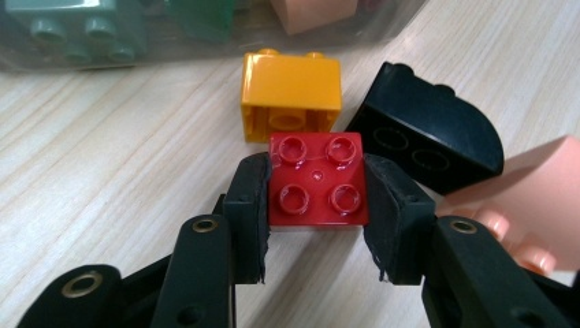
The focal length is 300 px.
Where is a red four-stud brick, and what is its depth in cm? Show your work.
Pixel: (316, 181)
Edge pixels: (318, 133), (318, 226)
Size in the image = 226 - 133 = 93 px
Real size ≈ 2.7 cm
Depth = focal length × real size / size in the image = 300 × 2.7 / 93 = 8.7 cm
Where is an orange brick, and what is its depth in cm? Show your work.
Pixel: (290, 96)
Edge pixels: (241, 96), (341, 96)
Size in the image = 341 - 241 = 100 px
Real size ≈ 3.2 cm
Depth = focal length × real size / size in the image = 300 × 3.2 / 100 = 9.6 cm
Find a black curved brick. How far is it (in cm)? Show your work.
Pixel: (428, 129)
Edge pixels: (367, 96), (499, 173)
Size in the image = √((499 - 367)² + (173 - 96)²) = 153 px
Real size ≈ 4.7 cm
Depth = focal length × real size / size in the image = 300 × 4.7 / 153 = 9.2 cm
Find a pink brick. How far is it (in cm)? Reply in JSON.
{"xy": [525, 198], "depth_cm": 8.2}
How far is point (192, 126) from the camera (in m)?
0.121
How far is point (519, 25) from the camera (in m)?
0.152
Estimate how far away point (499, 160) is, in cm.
9.2
